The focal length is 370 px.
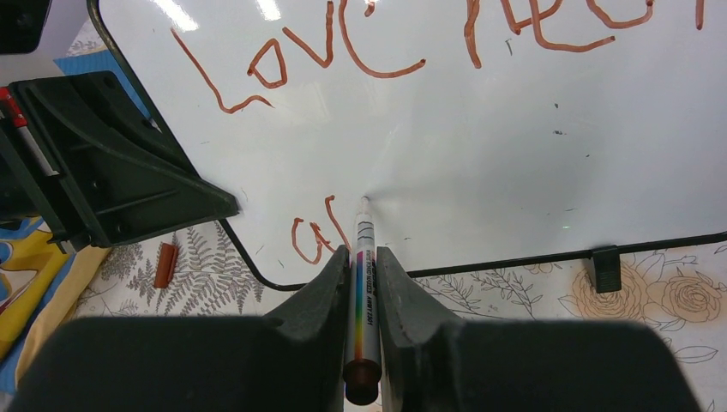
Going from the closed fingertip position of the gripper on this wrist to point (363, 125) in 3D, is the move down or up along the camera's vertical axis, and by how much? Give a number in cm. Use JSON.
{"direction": "up", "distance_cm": 6.2}

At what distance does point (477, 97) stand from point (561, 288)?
0.140 meters

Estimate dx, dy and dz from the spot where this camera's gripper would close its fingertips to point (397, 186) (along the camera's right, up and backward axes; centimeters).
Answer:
(1.8, 3.1, -5.9)

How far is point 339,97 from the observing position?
184mm

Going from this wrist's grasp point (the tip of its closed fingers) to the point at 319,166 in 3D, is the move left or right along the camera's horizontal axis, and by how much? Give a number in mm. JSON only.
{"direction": "left", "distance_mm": 26}

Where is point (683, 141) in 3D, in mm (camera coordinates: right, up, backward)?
(145, 32, -168)

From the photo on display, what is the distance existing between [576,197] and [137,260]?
0.383 meters

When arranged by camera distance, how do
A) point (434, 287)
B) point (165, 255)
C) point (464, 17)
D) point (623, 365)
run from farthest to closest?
1. point (165, 255)
2. point (434, 287)
3. point (464, 17)
4. point (623, 365)

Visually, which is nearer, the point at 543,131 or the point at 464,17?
the point at 464,17

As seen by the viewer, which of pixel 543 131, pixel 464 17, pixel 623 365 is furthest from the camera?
pixel 543 131

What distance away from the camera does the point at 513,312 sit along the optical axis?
239 millimetres

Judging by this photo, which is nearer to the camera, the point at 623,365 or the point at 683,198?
the point at 623,365

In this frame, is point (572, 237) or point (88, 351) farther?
point (572, 237)

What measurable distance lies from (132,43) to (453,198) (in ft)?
0.609

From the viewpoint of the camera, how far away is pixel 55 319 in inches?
13.60

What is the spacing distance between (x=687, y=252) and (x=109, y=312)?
1.529 feet

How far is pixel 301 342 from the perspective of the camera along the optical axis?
0.142 ft

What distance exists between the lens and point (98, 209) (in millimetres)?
220

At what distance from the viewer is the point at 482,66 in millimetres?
165

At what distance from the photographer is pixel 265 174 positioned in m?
0.220

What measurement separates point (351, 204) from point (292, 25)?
100 millimetres

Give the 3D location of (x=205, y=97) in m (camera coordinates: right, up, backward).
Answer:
(-0.087, 0.060, -0.197)

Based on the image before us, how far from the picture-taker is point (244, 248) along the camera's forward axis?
0.259 m

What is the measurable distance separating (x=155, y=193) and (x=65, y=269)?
0.730ft

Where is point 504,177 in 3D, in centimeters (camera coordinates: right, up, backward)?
(7.2, 1.7, -19.4)

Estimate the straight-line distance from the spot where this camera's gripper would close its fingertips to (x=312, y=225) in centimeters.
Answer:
9.4

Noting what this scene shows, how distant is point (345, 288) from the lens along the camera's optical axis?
4.17 inches
